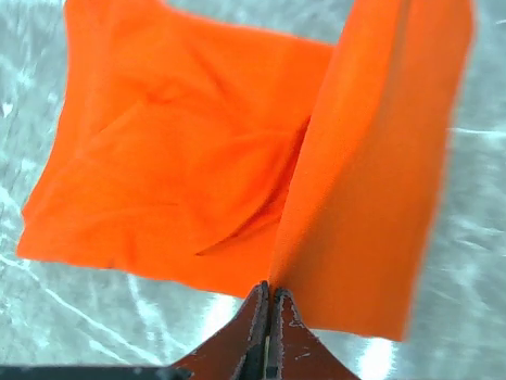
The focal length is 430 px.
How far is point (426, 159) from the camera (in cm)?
29.2
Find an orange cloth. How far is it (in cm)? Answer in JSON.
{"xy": [226, 157], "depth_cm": 30.1}
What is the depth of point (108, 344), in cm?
30.1
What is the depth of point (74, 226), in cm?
29.8
